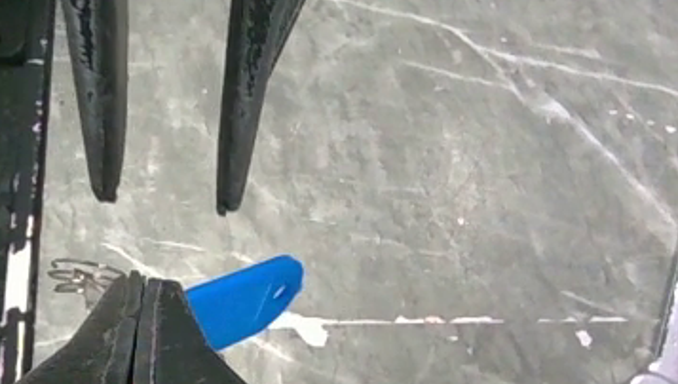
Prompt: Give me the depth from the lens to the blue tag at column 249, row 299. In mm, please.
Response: approx. 176 mm

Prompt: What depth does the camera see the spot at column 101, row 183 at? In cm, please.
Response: approx. 15.7 cm

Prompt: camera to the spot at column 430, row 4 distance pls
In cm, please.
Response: approx. 47.3 cm

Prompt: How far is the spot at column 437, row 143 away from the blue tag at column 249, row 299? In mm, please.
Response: approx. 274 mm

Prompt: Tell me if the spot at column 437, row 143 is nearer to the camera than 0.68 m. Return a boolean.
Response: true

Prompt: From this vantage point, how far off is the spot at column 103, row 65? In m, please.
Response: approx. 0.146 m

